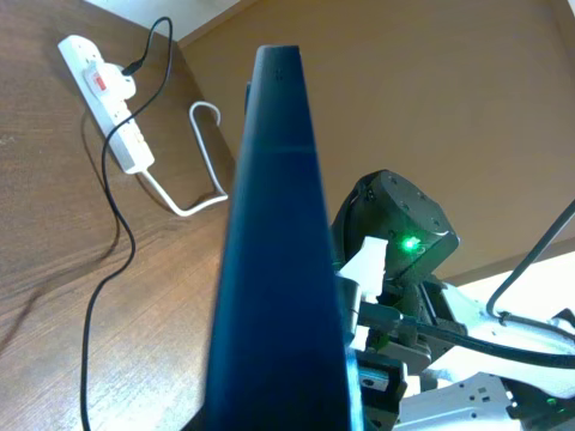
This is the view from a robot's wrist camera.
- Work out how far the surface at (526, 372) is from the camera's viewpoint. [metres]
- 0.34 m
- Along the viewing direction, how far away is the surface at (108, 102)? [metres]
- 0.55 m
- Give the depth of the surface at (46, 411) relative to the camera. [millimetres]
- 328 mm
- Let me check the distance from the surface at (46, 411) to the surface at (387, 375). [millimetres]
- 300 mm
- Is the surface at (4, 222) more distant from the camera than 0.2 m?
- yep
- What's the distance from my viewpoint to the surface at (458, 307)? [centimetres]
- 30 cm
